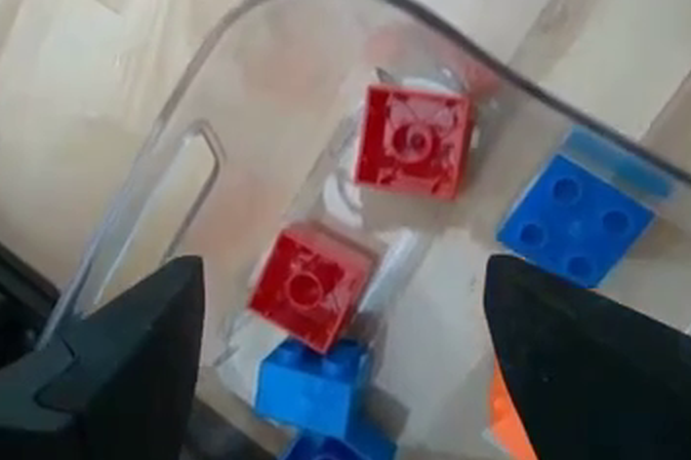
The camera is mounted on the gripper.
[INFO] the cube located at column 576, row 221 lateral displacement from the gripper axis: 8 cm to the right
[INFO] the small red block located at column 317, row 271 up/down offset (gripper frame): 5 cm down
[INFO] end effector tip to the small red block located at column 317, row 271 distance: 10 cm
